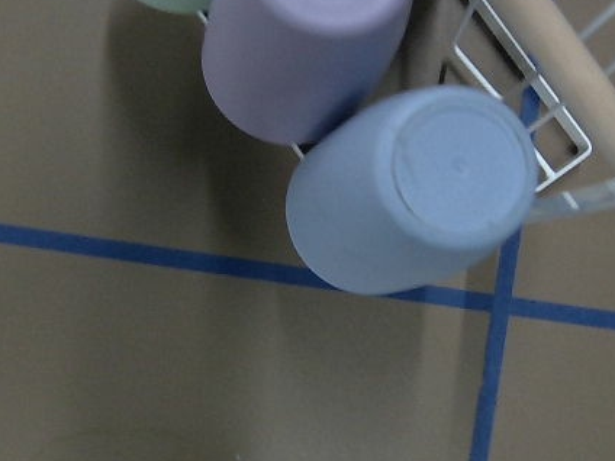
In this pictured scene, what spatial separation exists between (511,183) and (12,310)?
26.7 centimetres

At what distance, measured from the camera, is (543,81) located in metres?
0.357

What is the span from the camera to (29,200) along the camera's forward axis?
354mm

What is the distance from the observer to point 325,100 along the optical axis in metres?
0.240

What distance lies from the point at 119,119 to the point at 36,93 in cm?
4.5

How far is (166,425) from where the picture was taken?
0.352 metres

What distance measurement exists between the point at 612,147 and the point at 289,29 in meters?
0.103

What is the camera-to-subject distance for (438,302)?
357 mm

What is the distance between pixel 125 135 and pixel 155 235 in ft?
0.181

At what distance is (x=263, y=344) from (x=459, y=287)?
0.108 m

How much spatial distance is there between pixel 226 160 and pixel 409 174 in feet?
0.577

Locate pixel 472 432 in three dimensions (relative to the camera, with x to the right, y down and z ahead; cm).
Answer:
(8.8, 10.7, 35.5)

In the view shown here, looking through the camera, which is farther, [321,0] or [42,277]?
[42,277]

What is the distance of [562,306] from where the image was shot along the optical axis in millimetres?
358

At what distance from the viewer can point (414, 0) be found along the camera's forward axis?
14.17 inches

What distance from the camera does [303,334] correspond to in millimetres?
355

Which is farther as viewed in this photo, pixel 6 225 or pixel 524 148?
pixel 6 225

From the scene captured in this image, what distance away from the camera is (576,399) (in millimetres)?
356

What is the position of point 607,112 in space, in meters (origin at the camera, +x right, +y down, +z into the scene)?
(0.086, -0.034, 0.188)

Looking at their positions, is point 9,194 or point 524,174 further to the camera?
point 9,194

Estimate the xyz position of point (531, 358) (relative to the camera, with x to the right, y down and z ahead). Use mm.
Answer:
(121, 69, 357)
